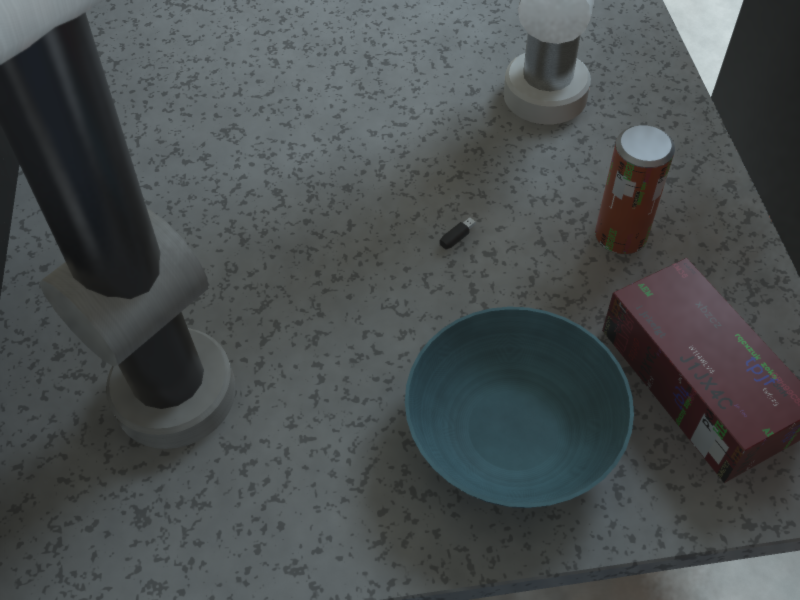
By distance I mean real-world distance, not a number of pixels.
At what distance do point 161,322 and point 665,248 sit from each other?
0.512m

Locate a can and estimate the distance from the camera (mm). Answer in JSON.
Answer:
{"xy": [633, 188], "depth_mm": 838}

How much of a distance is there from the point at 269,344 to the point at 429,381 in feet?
0.548

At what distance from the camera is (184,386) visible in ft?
2.556

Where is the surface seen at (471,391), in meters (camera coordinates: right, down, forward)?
(0.065, 0.083, 0.826)

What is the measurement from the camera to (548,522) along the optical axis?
0.759 meters

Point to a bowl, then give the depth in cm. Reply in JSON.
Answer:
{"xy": [519, 407], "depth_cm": 81.8}

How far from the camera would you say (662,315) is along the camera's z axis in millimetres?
800

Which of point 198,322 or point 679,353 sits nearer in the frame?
point 679,353

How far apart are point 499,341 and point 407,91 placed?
0.379 m

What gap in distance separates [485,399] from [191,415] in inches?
10.26

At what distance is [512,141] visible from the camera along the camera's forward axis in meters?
1.017

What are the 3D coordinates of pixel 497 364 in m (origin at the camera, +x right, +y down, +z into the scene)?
(0.089, 0.059, 0.834)

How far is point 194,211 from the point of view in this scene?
0.968 m

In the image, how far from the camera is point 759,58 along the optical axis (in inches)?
56.35

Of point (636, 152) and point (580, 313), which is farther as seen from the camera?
point (580, 313)

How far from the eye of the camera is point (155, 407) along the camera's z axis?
79.1 cm

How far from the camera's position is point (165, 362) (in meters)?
0.740

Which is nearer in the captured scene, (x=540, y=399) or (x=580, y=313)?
(x=540, y=399)
